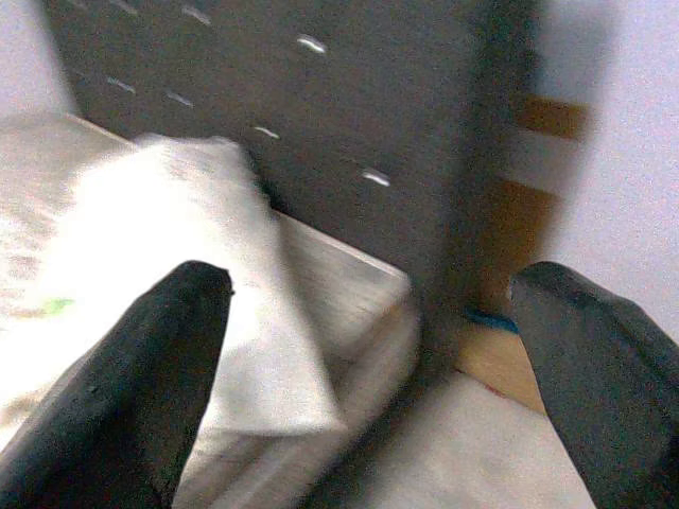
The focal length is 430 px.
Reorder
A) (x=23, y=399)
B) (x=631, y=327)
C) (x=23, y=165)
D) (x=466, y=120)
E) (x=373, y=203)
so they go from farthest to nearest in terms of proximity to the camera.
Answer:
(x=23, y=165), (x=373, y=203), (x=466, y=120), (x=23, y=399), (x=631, y=327)

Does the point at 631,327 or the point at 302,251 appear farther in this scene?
the point at 302,251

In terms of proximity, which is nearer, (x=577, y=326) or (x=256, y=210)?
(x=577, y=326)

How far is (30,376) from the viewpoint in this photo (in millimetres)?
424

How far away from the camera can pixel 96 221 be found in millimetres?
555

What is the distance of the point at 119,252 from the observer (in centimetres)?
49.6

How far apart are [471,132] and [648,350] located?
51.5 cm

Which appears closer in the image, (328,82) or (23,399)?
(23,399)

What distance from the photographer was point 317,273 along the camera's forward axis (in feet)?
2.206

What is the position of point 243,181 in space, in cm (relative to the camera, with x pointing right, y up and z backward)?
(-15.4, 10.9, -68.6)

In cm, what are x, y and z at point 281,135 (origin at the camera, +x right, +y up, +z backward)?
(-10.0, 19.7, -73.9)

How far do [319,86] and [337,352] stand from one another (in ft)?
1.267

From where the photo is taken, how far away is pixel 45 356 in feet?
1.406

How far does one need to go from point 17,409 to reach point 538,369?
0.508m

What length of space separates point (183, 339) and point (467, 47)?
504 millimetres

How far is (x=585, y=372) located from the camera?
0.076m

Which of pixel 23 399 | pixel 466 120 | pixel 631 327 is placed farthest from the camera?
pixel 466 120

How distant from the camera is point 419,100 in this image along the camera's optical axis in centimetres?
54.2

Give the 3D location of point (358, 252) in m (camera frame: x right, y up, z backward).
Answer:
(0.031, -0.005, -0.722)

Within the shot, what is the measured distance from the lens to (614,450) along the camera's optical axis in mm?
70

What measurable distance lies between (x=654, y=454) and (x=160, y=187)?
2.063 ft

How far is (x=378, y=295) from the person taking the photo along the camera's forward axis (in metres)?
0.644

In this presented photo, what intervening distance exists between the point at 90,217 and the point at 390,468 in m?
0.671
